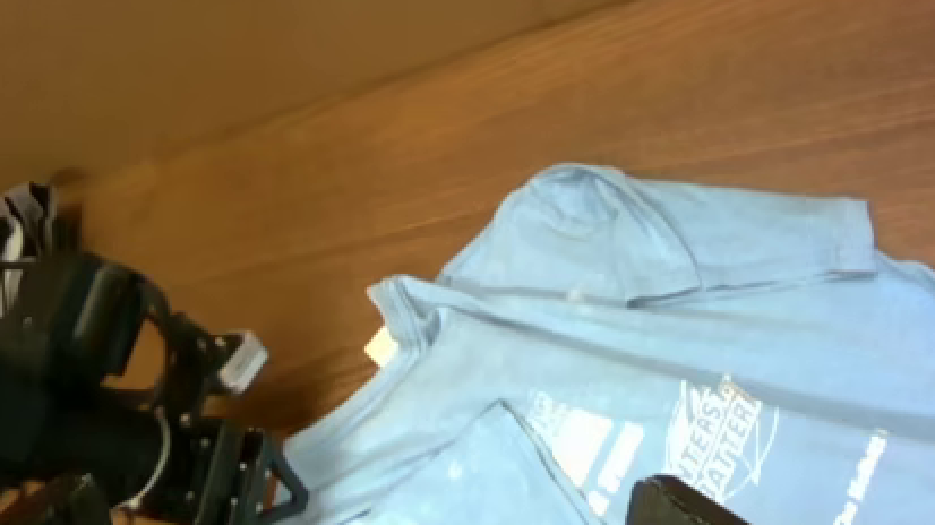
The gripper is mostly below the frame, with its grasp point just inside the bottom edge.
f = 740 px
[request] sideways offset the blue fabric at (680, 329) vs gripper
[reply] right: 20.5 cm
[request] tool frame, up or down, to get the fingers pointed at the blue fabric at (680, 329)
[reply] down
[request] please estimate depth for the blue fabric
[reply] 48.1 cm
